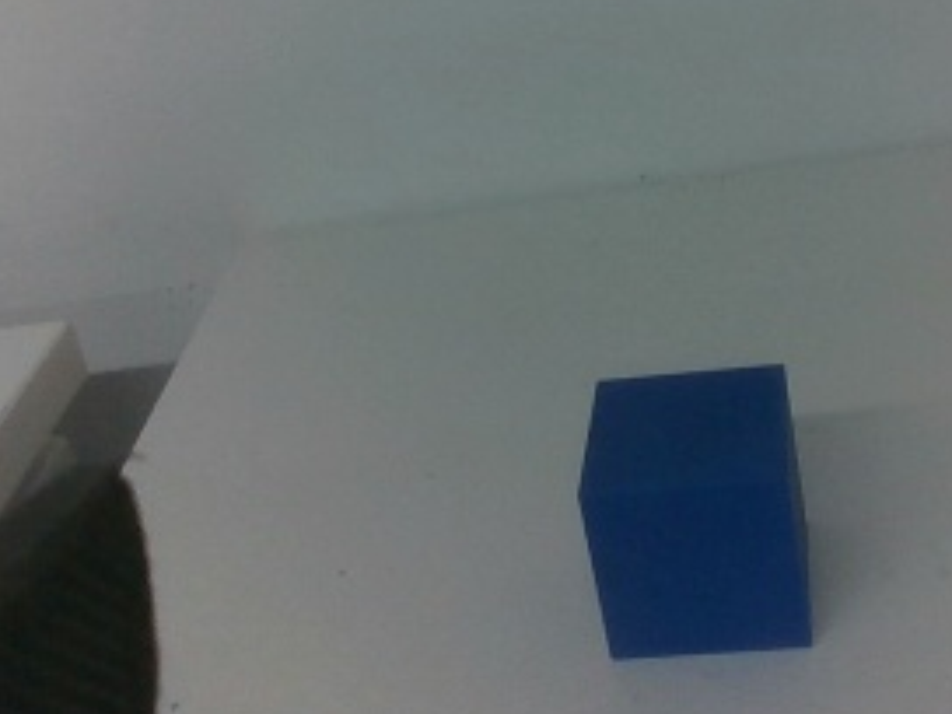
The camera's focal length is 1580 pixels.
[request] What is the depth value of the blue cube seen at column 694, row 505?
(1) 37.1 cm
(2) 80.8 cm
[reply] (1) 37.1 cm
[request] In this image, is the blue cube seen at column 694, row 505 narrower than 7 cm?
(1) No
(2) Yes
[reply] (2) Yes
